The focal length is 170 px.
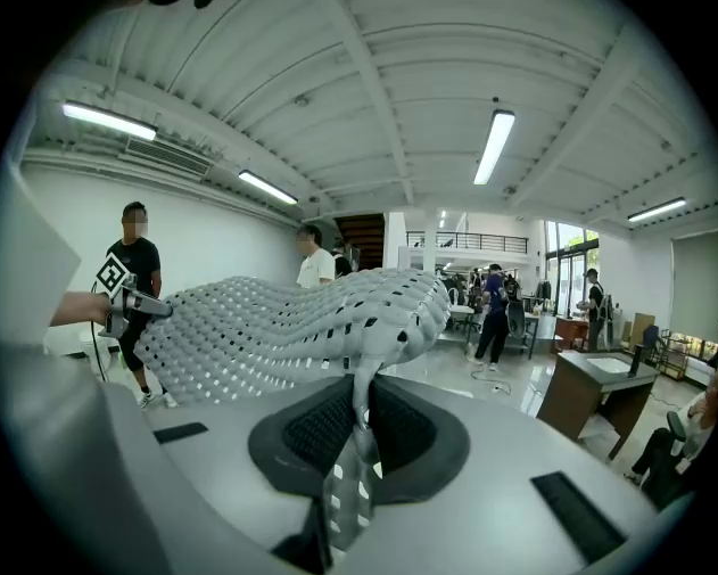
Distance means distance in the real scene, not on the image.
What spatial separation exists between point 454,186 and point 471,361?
2971 mm

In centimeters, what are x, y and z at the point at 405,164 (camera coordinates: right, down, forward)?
(61.4, -164.4, 196.3)

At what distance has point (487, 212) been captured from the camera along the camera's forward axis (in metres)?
2.606

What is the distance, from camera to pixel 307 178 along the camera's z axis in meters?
2.667

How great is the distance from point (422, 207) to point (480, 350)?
272.6cm

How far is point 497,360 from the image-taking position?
2.068m

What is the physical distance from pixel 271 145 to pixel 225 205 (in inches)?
65.95

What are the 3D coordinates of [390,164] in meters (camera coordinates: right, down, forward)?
(0.464, -1.827, 2.209)

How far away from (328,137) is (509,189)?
245.2 centimetres

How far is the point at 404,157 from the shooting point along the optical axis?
71.61 inches

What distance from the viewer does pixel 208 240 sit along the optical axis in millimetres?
2542

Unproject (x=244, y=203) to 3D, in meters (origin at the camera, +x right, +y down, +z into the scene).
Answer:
(-2.191, -1.607, 2.742)

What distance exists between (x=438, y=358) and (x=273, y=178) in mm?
4136

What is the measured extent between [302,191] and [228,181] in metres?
1.456

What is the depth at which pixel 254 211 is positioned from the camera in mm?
3042

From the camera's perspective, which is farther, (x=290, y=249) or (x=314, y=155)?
(x=290, y=249)

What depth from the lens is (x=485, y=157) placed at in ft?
4.273

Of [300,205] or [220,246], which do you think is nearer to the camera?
[220,246]

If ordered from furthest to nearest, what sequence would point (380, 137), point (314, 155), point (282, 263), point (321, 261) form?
point (282, 263)
point (314, 155)
point (380, 137)
point (321, 261)

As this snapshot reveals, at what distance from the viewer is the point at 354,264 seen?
401.6cm

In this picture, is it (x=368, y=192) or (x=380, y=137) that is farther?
(x=368, y=192)

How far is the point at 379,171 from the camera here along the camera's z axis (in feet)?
7.889

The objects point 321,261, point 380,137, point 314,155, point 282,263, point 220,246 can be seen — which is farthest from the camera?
point 282,263
